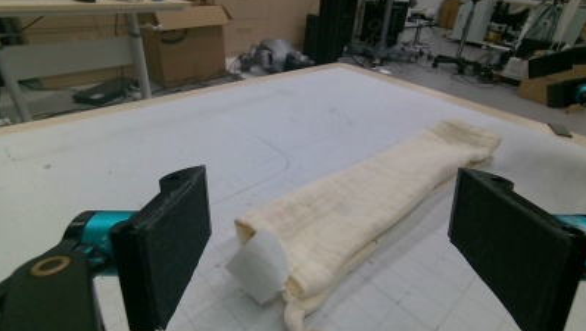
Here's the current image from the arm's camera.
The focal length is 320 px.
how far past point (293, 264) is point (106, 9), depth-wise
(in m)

around 1.043 m

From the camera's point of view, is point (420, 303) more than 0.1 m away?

yes

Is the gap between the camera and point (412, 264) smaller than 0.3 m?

yes

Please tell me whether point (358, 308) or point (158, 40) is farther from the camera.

point (158, 40)

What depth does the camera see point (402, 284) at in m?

around 0.203 m

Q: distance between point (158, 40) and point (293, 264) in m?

around 2.330 m

